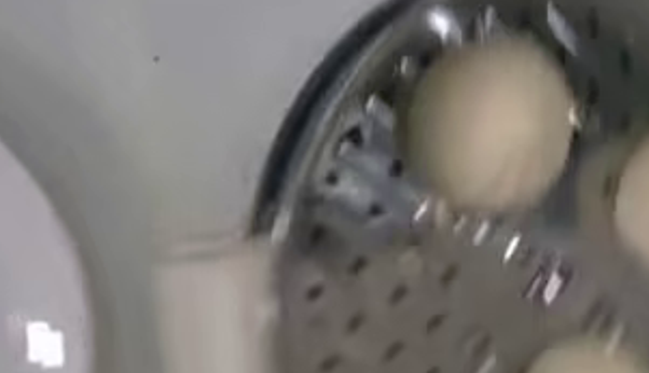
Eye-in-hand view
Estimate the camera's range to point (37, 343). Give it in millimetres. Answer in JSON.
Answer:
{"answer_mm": 438}
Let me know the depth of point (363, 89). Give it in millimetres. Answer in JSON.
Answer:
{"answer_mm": 313}
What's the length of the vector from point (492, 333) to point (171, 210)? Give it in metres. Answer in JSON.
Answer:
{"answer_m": 0.22}
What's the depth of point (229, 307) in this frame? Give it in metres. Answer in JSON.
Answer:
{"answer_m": 0.27}
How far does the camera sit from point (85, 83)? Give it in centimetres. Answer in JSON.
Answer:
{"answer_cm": 44}
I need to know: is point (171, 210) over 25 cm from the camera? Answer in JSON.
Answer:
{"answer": true}
